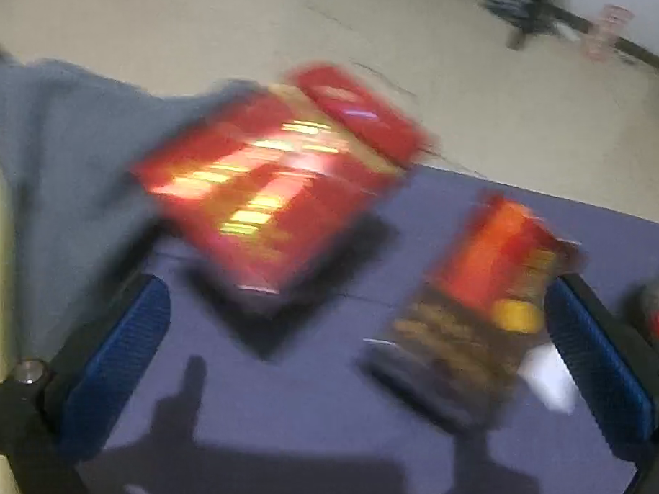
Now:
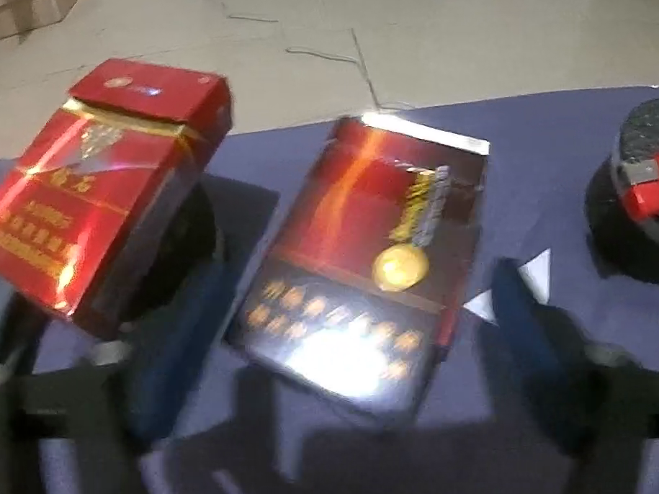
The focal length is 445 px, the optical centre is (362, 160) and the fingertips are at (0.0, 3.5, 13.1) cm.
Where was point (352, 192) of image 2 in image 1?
[497, 252]
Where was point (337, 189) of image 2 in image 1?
[486, 246]
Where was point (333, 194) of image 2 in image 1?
[483, 249]
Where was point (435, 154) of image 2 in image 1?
[548, 242]
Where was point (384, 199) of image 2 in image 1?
[511, 262]
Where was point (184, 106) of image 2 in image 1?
[397, 146]
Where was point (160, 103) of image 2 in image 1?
[378, 134]
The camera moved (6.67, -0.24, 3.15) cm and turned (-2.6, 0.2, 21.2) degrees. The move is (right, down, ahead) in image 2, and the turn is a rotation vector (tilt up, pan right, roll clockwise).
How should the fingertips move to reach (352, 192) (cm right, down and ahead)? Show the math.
In image 1: (497, 252)
Lens distortion: small
Corrected for the turn = (497, 252) rotated by (2.6, -0.2, -21.2) degrees = (515, 177)
Parallax in x = 515 - 352 = 163 px
Pixels from centre = 515 - 362 = 153 px
Depth = (focal length · move right - pixels from centre · move ahead) / parallax = (445 · 6.67 - 153 · 3.15) / 163 = (2968.15 - 481.95) / 163 = 2486.2 / 163 = 15.3 cm
Right of the camera = (x - centre x) · depth / focal length = (352 - 362) · 15.3 / 445 = -0.3 cm
Down from the camera = (y - centre y) · depth / focal length = (192 - 160) · 15.3 / 445 = 1.1 cm
From the fingertips = (right, down, depth) - fingertips = (-0.3, 1.1, 15.3) - (0.0, 3.5, 13.1) = (-0.3, -2.4, 2.2) cm
Between the fingers? no
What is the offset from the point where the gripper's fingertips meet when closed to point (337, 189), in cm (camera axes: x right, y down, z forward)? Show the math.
In image 1: (486, 246)
Lens distortion: small
Corrected for the turn = (486, 246) rotated by (2.6, -0.2, -21.2) degrees = (503, 176)
Parallax in x = 503 - 337 = 166 px
Pixels from centre = 503 - 362 = 141 px
Depth = (focal length · move right - pixels from centre · move ahead) / parallax = (445 · 6.67 - 141 · 3.15) / 166 = (2968.15 - 444.15) / 166 = 2524 / 166 = 15.2 cm
Right of the camera = (x - centre x) · depth / focal length = (337 - 362) · 15.2 / 445 = -0.9 cm
Down from the camera = (y - centre y) · depth / focal length = (189 - 160) · 15.2 / 445 = 1.0 cm
From the fingertips = (right, down, depth) - fingertips = (-0.9, 1.0, 15.2) - (0.0, 3.5, 13.1) = (-0.9, -2.5, 2.1) cm
Between the fingers? no
